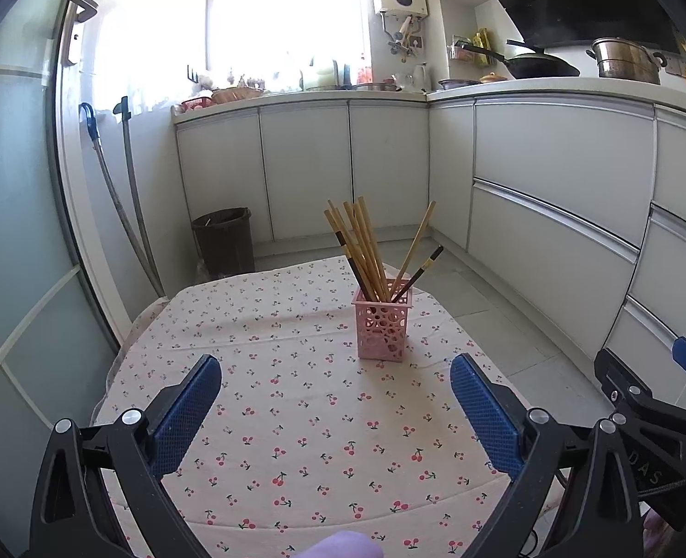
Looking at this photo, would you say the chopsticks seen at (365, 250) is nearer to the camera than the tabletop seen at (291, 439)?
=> No.
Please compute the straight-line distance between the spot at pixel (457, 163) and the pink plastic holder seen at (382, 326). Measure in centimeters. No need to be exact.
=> 99 cm.
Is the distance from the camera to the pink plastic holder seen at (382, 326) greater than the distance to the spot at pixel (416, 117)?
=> No.
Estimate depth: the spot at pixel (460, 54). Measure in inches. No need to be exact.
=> 45 in.
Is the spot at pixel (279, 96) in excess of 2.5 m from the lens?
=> No.
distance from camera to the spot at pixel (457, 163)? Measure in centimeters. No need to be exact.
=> 107 cm.
